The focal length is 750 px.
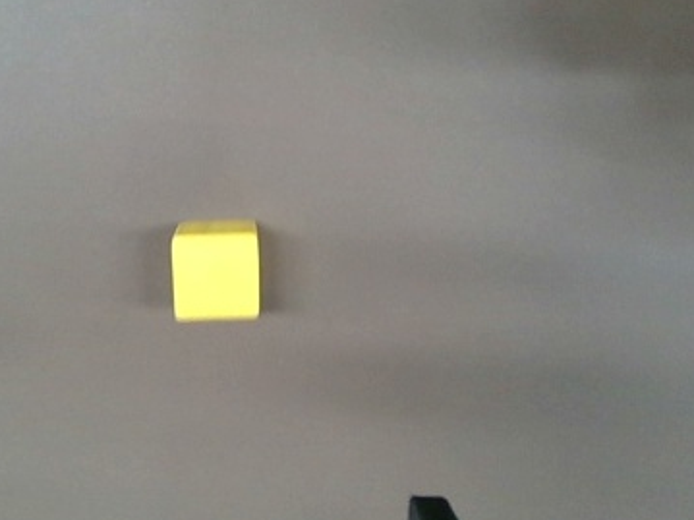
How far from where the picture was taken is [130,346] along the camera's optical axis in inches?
18.92

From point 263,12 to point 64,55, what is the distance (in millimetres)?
123

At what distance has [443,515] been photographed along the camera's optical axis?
14.1cm

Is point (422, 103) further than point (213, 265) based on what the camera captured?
Yes

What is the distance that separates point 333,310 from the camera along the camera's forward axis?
0.491m

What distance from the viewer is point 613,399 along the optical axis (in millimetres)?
529

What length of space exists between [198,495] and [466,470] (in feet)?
0.607

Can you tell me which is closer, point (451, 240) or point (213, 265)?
point (213, 265)

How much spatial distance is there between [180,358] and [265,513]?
0.127 meters

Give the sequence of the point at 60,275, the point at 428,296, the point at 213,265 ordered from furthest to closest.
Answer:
the point at 428,296 > the point at 60,275 > the point at 213,265

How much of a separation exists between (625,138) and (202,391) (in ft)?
1.029

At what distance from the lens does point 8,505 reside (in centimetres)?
49.7

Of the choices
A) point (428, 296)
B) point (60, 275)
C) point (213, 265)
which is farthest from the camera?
point (428, 296)

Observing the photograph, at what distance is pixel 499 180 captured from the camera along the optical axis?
1.589 feet

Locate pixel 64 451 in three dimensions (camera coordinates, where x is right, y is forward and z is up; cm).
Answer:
(-19.2, 49.2, -13.1)

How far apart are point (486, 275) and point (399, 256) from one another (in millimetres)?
58

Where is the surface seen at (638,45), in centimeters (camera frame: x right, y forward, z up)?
(17.5, 47.5, 13.0)

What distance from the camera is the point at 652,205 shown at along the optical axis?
500 mm

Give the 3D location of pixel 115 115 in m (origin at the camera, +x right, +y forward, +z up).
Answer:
(-0.143, 0.445, 0.089)

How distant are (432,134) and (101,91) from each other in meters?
0.205

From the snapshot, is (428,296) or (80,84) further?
(428,296)

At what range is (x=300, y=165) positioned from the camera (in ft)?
1.531

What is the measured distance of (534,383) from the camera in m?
0.520
